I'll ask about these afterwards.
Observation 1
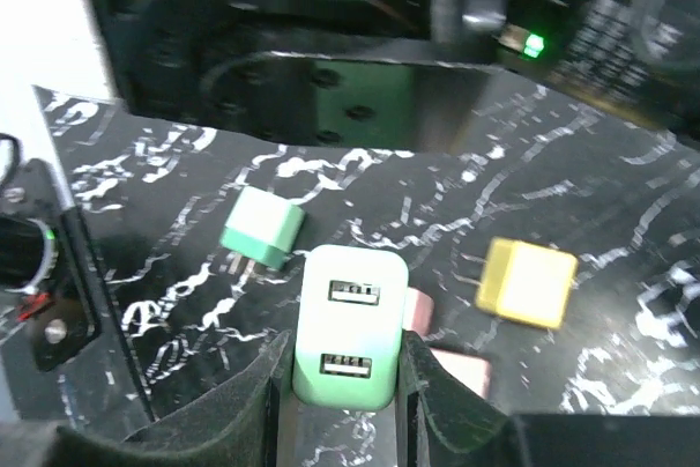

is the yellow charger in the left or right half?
right
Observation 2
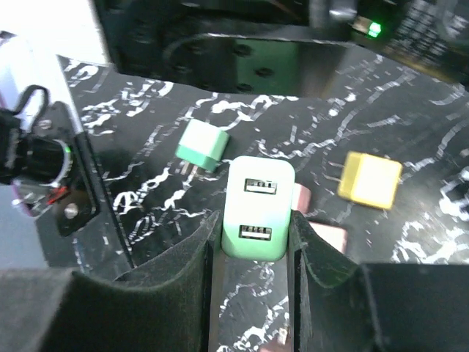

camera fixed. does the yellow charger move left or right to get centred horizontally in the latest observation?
left
